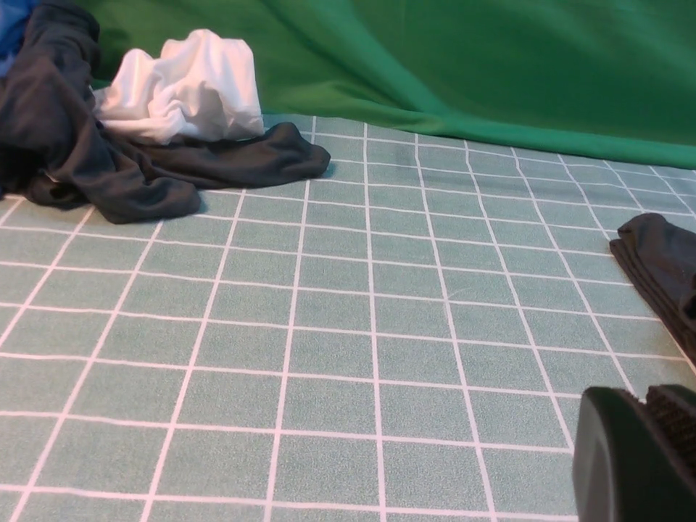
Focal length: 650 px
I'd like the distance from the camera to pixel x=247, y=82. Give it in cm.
51.1 centimeters from the camera.
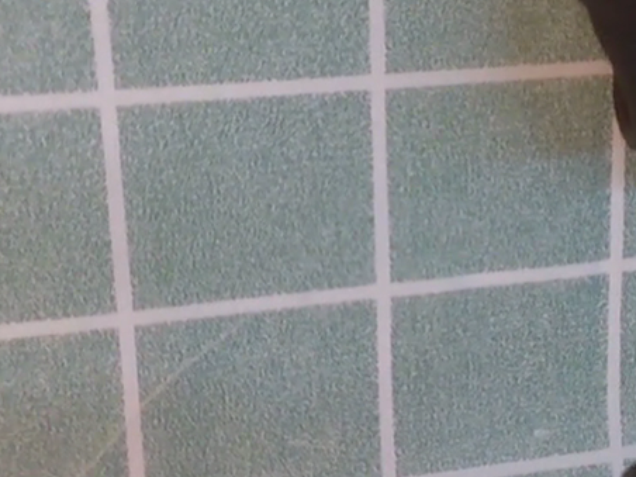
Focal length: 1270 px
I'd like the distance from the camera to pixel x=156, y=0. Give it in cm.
21.5 centimeters from the camera.
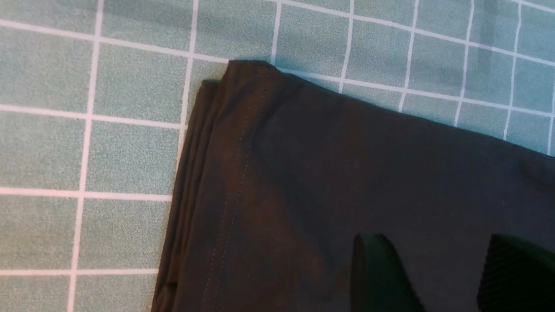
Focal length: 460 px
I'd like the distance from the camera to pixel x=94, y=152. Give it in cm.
22.8 centimeters from the camera.
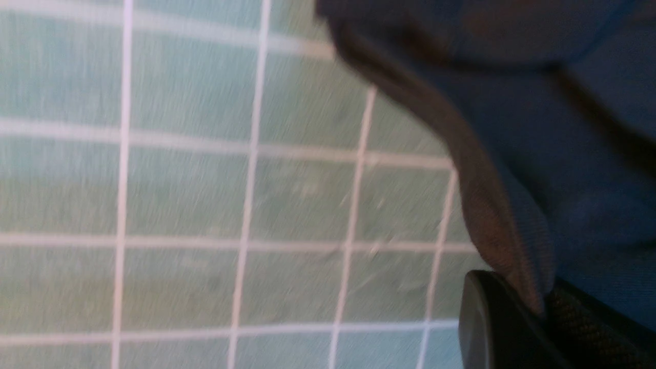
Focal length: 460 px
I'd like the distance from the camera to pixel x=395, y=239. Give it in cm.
21.5 centimeters from the camera.
